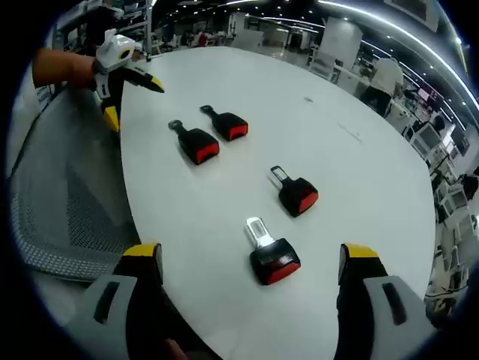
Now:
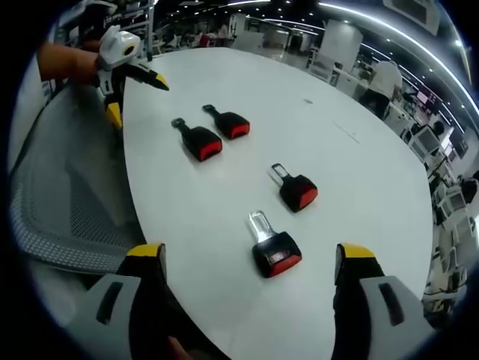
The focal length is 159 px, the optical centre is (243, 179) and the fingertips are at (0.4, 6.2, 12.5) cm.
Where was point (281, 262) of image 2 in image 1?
[279, 269]
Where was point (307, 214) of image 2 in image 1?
[307, 218]
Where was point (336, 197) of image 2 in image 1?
[337, 199]
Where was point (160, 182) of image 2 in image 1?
[157, 186]
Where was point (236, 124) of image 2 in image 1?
[234, 125]
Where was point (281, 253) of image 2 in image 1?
[280, 260]
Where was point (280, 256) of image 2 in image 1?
[278, 263]
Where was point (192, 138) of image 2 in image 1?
[189, 140]
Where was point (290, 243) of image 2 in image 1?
[288, 250]
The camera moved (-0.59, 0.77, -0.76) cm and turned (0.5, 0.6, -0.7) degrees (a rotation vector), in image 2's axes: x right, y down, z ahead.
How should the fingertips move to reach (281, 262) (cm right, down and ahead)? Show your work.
In image 1: (279, 269)
Lens distortion: too large to triangulate
Estimated depth ≈ 16.6 cm
Right of the camera ≈ 4.4 cm
Down from the camera ≈ 9.8 cm
Offset = (right, down, depth) - fingertips = (4.4, 9.8, 16.6) - (0.4, 6.2, 12.5) = (4.0, 3.6, 4.1) cm
Would the fingertips close on that exact spot? no
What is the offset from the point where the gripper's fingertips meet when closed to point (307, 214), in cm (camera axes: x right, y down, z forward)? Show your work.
In image 1: (307, 218)
Lens distortion: small
Without the rotation = (307, 218) rotated by (-0.5, -0.6, 0.7) degrees = (305, 220)
Parallax in y = 220 - 214 = 6 px, too small to triangulate
Estimated depth ≈ 24.2 cm
Right of the camera ≈ 10.4 cm
Down from the camera ≈ 5.7 cm
Offset = (right, down, depth) - fingertips = (10.4, 5.7, 24.2) - (0.4, 6.2, 12.5) = (10.0, -0.5, 11.7) cm
Would the fingertips close on that exact spot? no
